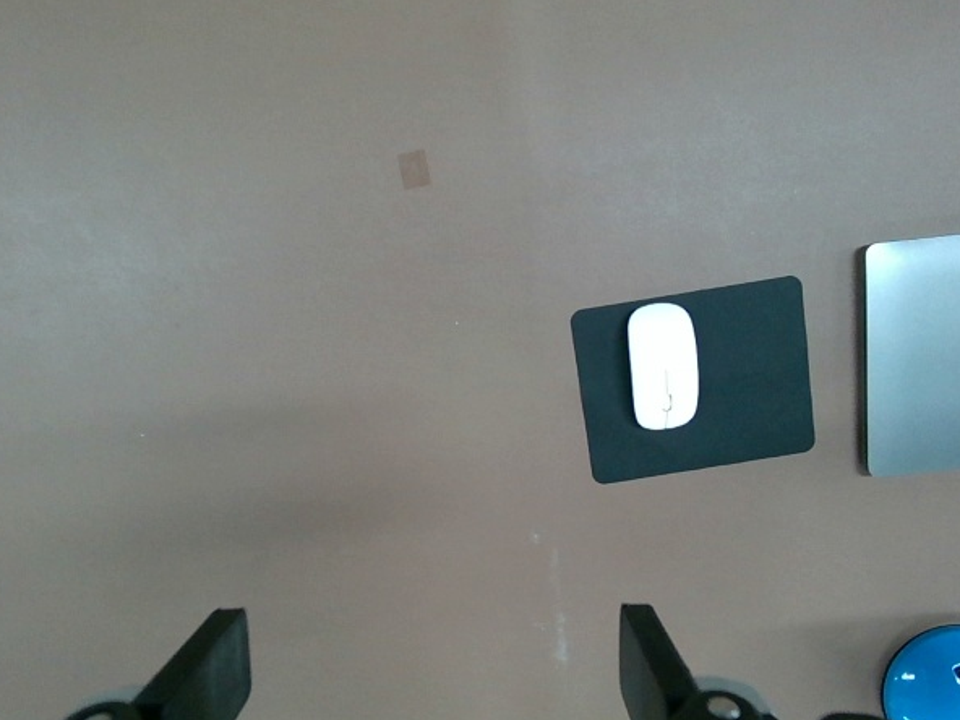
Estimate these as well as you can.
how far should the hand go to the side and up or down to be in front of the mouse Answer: 0.171 meters to the right and 0.070 meters up, roughly.
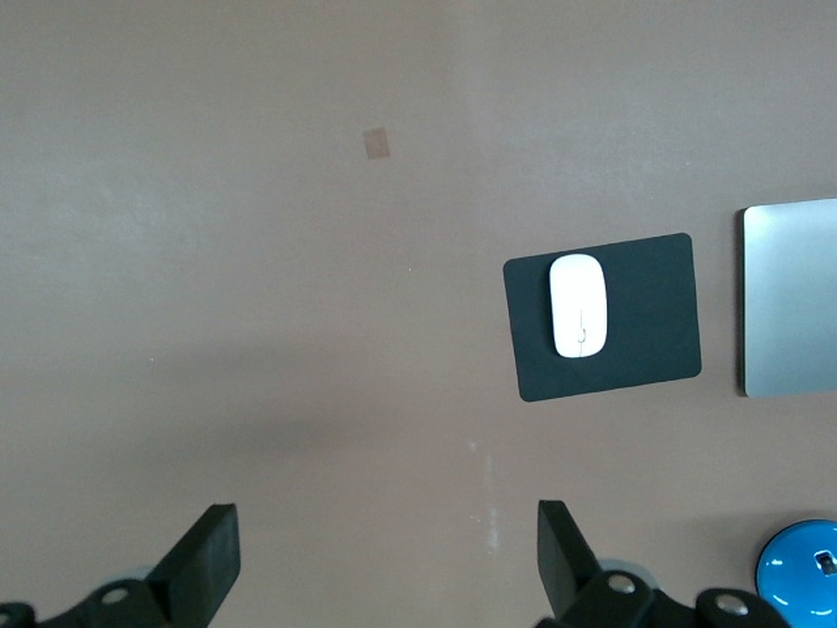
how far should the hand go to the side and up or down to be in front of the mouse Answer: 0.176 meters to the right and 0.076 meters up, roughly.
